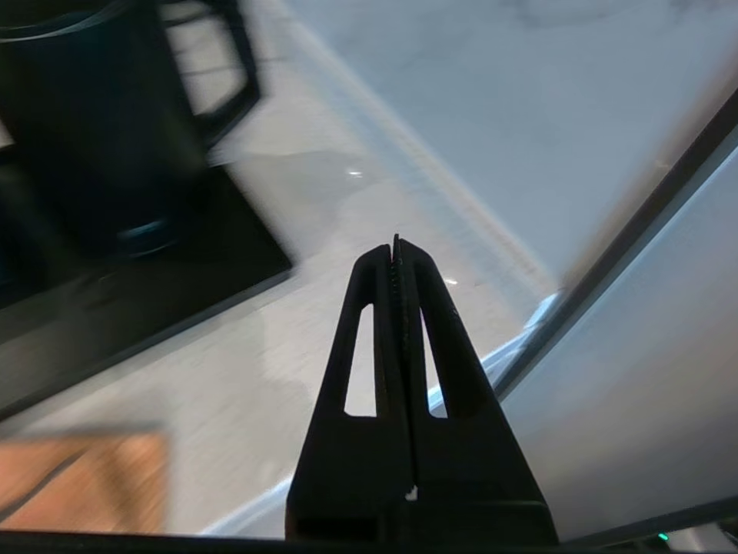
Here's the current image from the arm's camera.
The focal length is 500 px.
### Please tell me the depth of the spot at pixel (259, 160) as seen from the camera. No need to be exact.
It's about 18 in away.

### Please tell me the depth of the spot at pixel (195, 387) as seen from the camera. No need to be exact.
It's about 13 in away.

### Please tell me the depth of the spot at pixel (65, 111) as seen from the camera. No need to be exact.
It's about 11 in away.

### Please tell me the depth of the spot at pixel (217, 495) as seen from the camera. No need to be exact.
It's about 12 in away.

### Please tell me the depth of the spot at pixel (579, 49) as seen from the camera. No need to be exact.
It's about 11 in away.

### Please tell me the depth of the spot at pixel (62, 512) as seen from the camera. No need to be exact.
It's about 10 in away.

